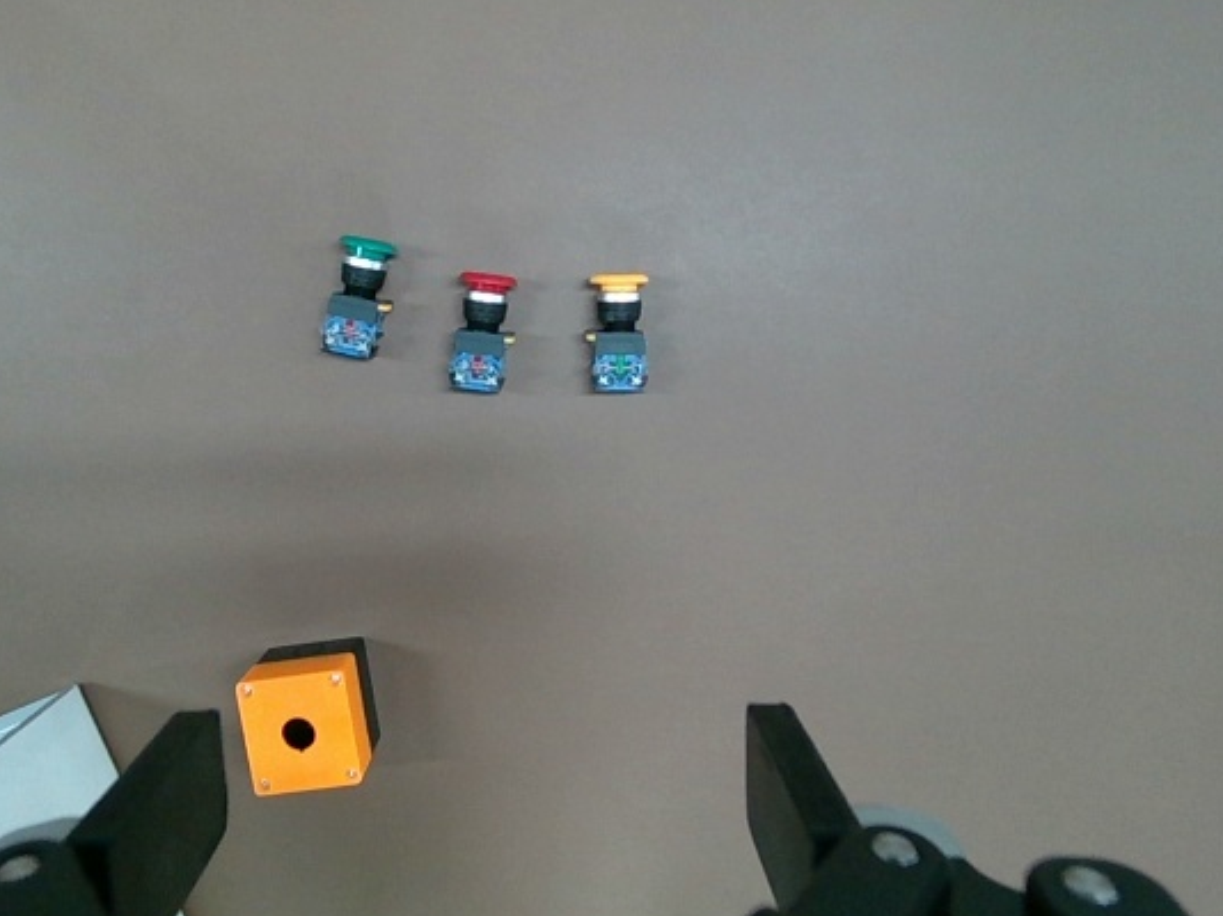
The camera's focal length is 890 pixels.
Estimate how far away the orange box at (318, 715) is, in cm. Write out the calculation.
Actual span ~ 8.5 cm
Opposite edges: (243, 728), (374, 707)
Apparent span = sqrt((374 - 243)**2 + (728 - 707)**2) = 133 px
Distance from the camera = focal length * actual span / apparent span = 890 * 8.5 / 133 = 56.9 cm
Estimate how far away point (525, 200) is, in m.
0.596
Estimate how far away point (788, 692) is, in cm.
62.5
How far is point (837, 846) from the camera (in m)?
0.110
